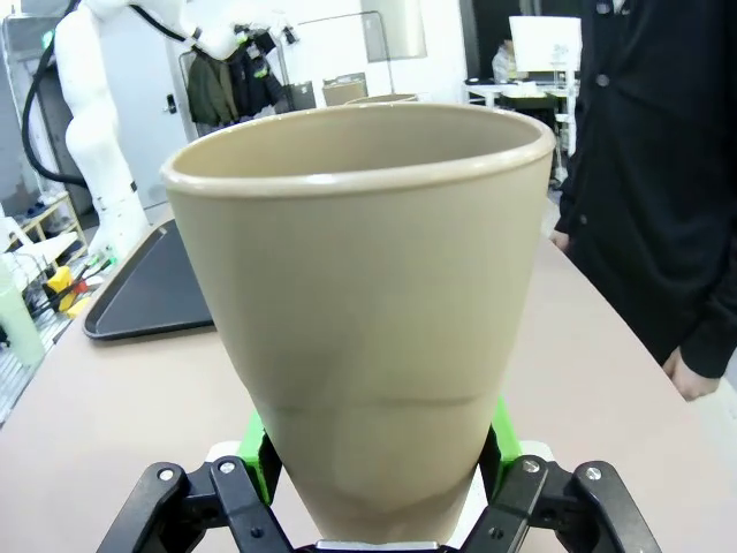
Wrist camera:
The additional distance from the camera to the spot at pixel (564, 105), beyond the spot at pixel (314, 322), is 102.4 in.
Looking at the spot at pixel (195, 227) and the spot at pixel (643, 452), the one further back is the spot at pixel (643, 452).
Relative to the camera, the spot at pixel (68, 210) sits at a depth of 114.5 in.
